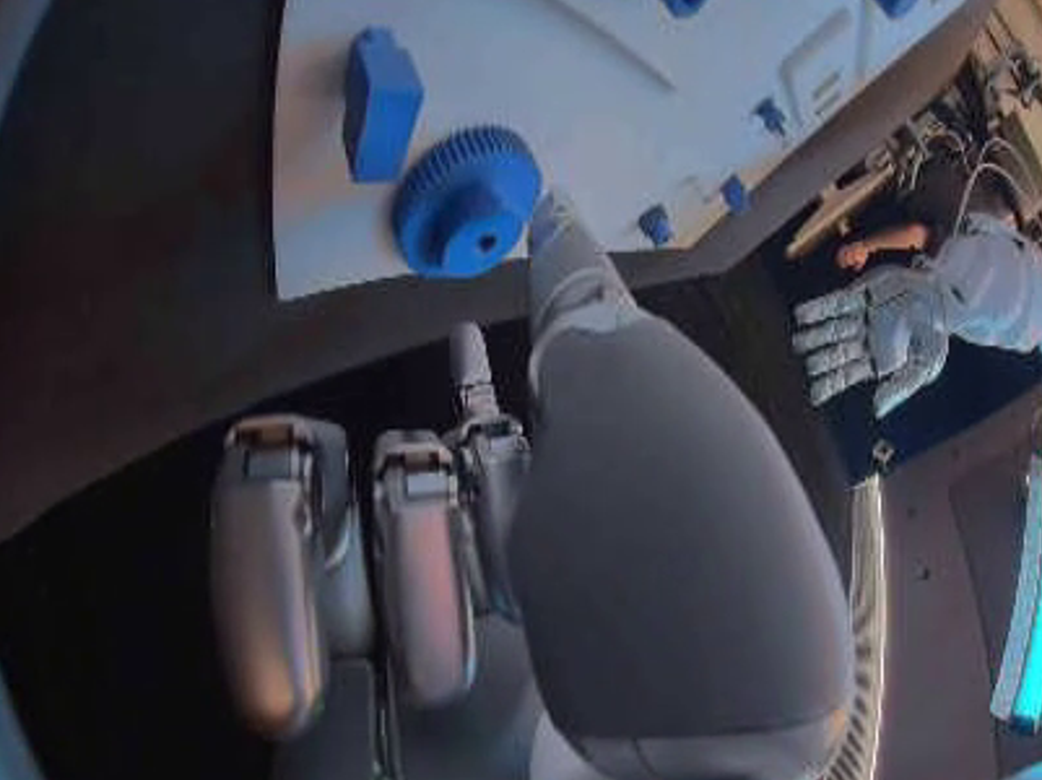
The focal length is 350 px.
Along the camera's viewing axis, the small blue block @ (x=380, y=102) is 5.4 cm out.
For the gear @ (x=469, y=198), the width is 5.7 cm.
In this image, the depth of the gear @ (x=469, y=198) is roughly 11.2 cm.
The segment joining the small blue block @ (x=380, y=102) and the gear @ (x=469, y=198) has a length of 5.9 cm.
